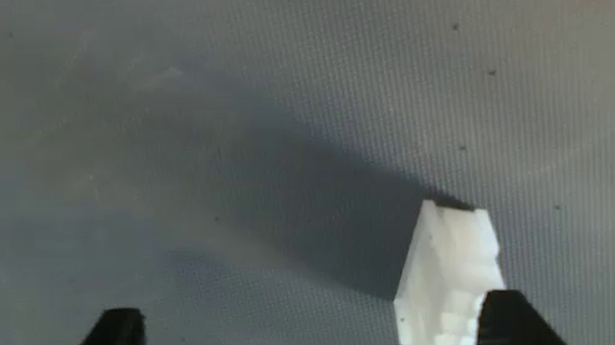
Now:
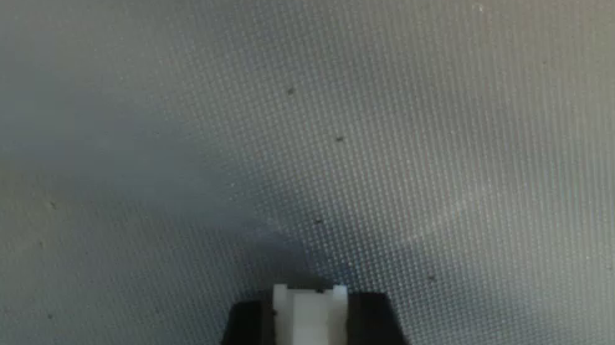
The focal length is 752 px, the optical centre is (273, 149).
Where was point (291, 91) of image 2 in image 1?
[455, 30]
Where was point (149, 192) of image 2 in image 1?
[319, 113]
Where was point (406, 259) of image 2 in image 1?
[533, 190]
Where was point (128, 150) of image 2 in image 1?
[307, 74]
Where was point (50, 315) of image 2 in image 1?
[216, 217]
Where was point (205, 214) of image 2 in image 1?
[363, 135]
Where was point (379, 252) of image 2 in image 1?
[510, 181]
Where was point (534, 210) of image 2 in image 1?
out of view
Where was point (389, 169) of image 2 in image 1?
[530, 106]
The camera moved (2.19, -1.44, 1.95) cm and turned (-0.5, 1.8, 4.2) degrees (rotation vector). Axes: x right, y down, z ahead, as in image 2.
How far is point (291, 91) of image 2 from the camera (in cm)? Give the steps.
Match in image 1: (455, 30)
Lens distortion: small
Corrected for the turn = (455, 30) rotated by (0.5, -1.8, -4.2) degrees = (421, 12)
Parallax in x = 421 - 291 = 130 px
Pixels from centre = 421 - 273 = 148 px
Depth = (focal length · move right - pixels from centre · move ahead) / parallax = (752 · 2.19 - 148 · 1.95) / 130 = (1646.88 - 288.6) / 130 = 1358.28 / 130 = 10.4 cm
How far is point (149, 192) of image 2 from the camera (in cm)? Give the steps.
Match in image 1: (319, 113)
Lens distortion: small
Corrected for the turn = (319, 113) rotated by (0.5, -1.8, -4.2) degrees = (292, 104)
Parallax in x = 292 - 149 = 143 px
Pixels from centre = 292 - 273 = 19 px
Depth = (focal length · move right - pixels from centre · move ahead) / parallax = (752 · 2.19 - 19 · 1.95) / 143 = (1646.88 - 37.05) / 143 = 1609.83 / 143 = 11.3 cm
